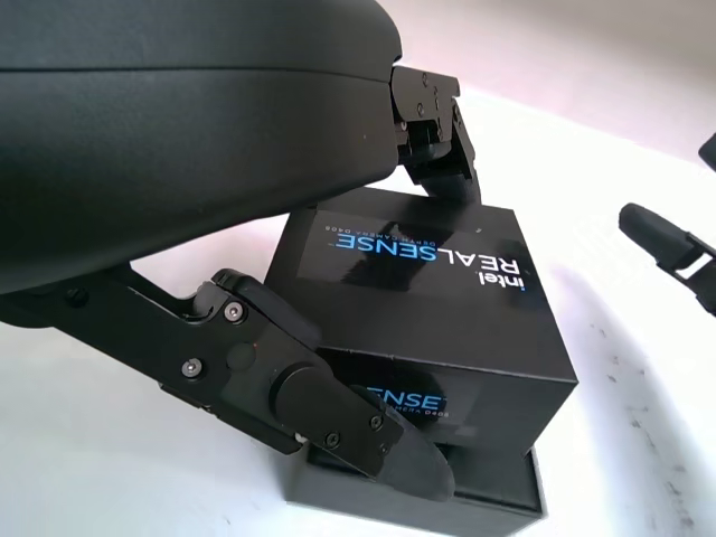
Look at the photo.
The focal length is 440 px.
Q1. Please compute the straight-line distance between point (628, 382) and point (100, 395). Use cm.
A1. ~28.4 cm.

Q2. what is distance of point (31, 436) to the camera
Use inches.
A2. ~6.6 in.

